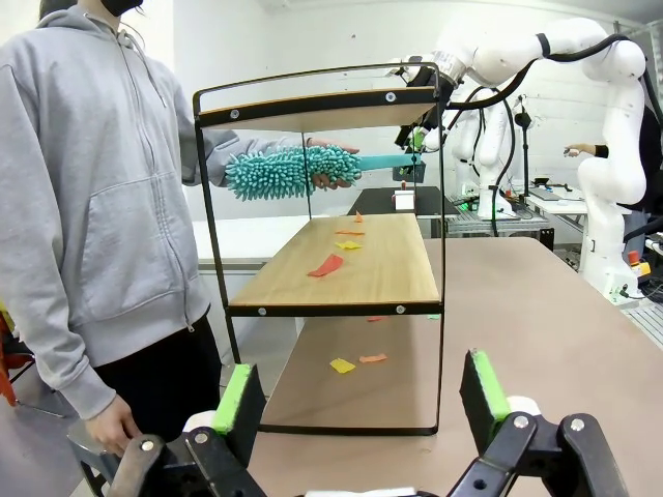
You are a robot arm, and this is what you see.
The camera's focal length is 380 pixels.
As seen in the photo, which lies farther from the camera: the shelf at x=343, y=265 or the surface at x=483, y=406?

the shelf at x=343, y=265

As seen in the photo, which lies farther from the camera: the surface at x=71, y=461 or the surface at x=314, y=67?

the surface at x=314, y=67

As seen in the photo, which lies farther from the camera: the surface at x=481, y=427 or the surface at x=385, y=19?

the surface at x=385, y=19

